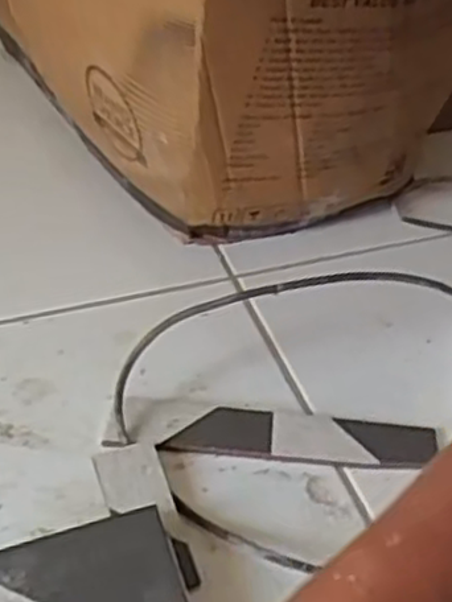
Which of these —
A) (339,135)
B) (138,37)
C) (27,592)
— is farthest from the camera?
(339,135)

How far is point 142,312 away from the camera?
0.764m

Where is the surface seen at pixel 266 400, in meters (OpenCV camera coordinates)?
(0.032, 0.077, 0.684)

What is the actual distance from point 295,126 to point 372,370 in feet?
0.705

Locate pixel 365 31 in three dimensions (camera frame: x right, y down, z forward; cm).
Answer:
(10.5, -20.4, 63.3)

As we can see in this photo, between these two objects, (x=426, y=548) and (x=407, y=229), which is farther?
(x=407, y=229)

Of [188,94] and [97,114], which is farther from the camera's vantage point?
[97,114]

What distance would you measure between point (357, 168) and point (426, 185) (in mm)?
158

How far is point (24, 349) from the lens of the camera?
2.340 ft

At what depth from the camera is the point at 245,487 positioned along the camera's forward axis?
63.1 centimetres

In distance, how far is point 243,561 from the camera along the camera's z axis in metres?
0.584

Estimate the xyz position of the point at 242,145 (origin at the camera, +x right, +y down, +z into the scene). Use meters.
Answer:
(0.014, -0.129, 0.712)

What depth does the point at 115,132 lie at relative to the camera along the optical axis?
0.801m

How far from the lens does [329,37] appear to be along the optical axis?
629 millimetres

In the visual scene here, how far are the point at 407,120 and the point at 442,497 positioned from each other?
544mm

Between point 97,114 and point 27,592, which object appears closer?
point 27,592

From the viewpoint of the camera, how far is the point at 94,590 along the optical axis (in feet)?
1.753

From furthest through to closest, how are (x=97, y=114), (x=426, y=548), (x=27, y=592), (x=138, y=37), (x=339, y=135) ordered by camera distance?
(x=97, y=114) > (x=339, y=135) > (x=138, y=37) > (x=27, y=592) > (x=426, y=548)

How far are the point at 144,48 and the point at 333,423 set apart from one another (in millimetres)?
322

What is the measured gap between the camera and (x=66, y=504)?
614 millimetres

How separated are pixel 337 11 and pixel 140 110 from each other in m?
0.199

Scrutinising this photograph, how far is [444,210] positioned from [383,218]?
0.070 metres

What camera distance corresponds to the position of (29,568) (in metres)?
0.546
